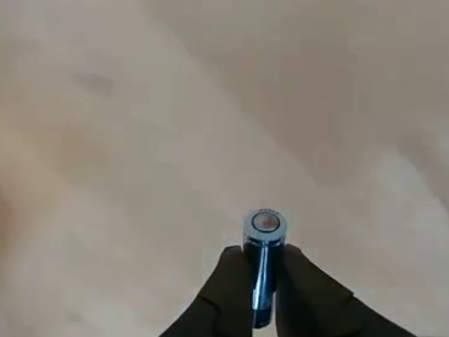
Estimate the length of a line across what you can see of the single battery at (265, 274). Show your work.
Actual size ≈ 2.8 cm
Opposite edges: (265, 209), (265, 326)
Apparent size = 326 - 209 = 117 px
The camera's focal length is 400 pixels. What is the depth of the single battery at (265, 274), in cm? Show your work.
Depth = focal length · actual size / apparent size = 400 · 2.8 / 117 = 9.6 cm
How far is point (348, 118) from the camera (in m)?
0.16
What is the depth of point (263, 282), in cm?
9.1
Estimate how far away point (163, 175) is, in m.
0.19
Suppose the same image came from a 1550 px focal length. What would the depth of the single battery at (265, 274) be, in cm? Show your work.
Depth = focal length · actual size / apparent size = 1550 · 2.8 / 117 = 37.1 cm
